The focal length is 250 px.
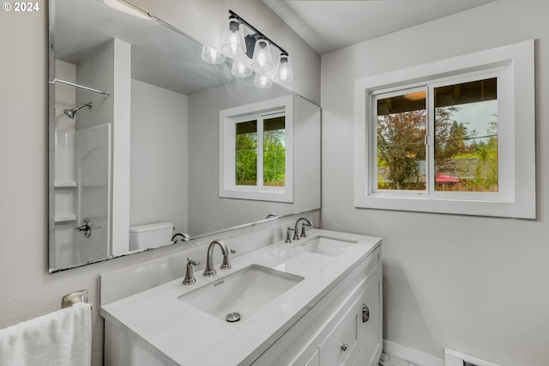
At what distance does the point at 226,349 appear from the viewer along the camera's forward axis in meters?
0.62

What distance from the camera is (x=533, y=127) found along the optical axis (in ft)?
4.49

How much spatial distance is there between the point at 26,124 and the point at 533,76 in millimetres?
2243

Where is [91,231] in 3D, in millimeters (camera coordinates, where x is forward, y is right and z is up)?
(803, -588, -156)

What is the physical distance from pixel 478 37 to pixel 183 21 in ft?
5.60

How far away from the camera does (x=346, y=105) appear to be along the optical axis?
6.46 feet

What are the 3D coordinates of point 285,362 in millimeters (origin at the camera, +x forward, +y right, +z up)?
(746, 32, -533)

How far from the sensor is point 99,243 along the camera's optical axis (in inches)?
32.1

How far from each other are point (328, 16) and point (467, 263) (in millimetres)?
1797

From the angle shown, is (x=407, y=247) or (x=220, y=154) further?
(x=407, y=247)

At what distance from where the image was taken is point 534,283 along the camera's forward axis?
1.39m

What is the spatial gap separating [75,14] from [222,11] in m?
0.66

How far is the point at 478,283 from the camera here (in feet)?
5.03

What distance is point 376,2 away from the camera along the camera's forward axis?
1490 millimetres

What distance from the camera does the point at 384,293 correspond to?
1.85 m

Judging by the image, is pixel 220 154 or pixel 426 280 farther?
pixel 426 280

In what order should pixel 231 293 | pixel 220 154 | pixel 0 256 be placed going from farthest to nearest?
pixel 220 154, pixel 231 293, pixel 0 256

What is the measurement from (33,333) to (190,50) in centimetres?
109

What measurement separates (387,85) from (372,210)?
3.03 ft

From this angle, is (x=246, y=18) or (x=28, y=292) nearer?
(x=28, y=292)

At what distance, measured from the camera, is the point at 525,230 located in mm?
1405

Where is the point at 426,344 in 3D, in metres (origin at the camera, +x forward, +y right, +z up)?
(1.69, 1.03, -1.09)

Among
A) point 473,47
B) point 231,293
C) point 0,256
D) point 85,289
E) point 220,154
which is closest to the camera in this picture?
point 0,256
